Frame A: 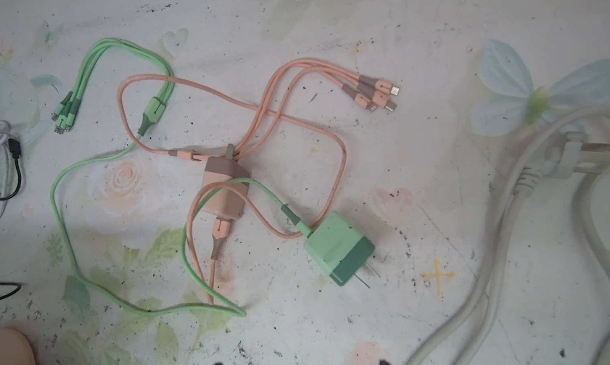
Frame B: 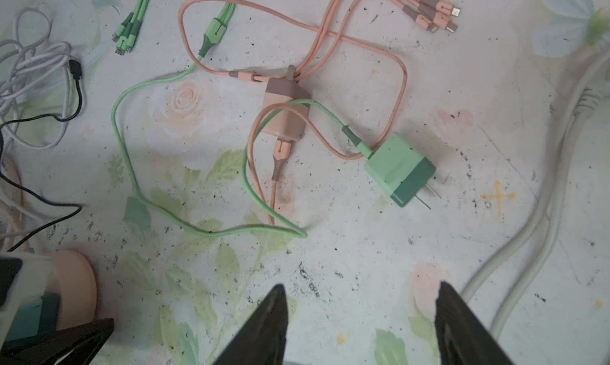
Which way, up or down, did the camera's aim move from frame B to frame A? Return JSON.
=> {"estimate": "up"}
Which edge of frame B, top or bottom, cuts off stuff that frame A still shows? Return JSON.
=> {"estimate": "top"}
